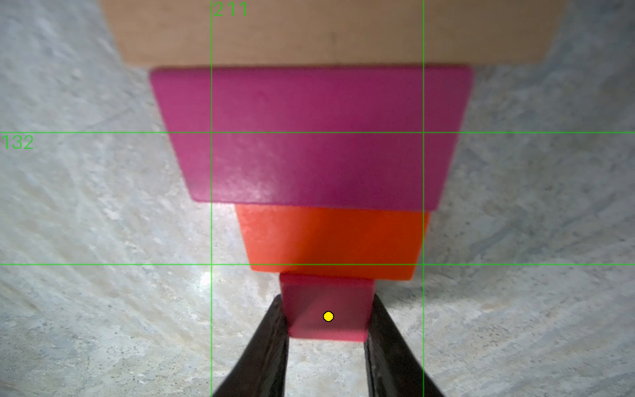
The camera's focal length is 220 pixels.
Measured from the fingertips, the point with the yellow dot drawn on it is 1.6 cm away.
